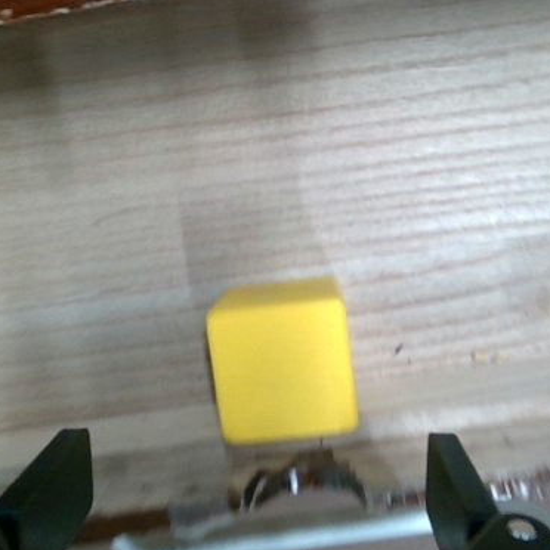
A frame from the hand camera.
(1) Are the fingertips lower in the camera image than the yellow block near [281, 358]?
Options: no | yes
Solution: yes
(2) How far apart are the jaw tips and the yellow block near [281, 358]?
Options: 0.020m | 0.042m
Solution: 0.042m
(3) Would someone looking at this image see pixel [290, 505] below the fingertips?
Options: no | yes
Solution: yes
